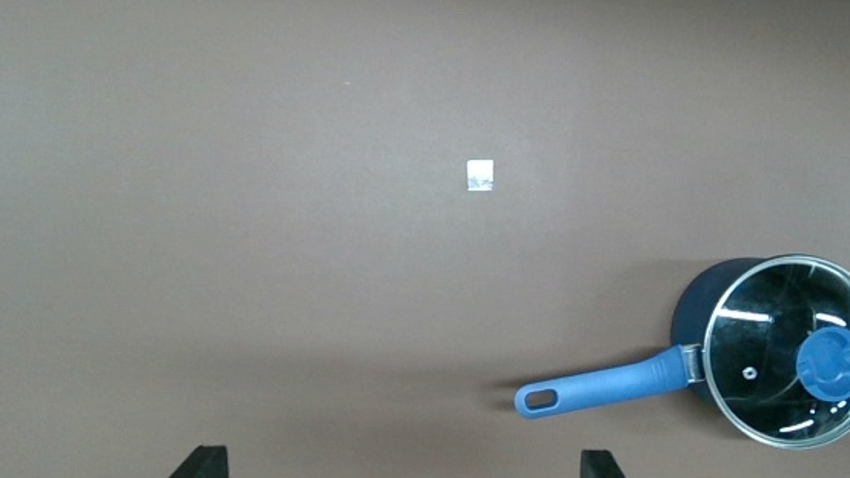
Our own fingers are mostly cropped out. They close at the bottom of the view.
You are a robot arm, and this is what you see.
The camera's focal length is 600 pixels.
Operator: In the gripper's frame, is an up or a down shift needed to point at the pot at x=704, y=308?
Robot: down
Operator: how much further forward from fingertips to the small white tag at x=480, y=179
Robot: about 437 millimeters
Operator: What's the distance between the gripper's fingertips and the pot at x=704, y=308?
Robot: about 448 millimeters
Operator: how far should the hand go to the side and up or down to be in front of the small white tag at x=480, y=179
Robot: 45 millimeters to the right, then 81 millimeters up
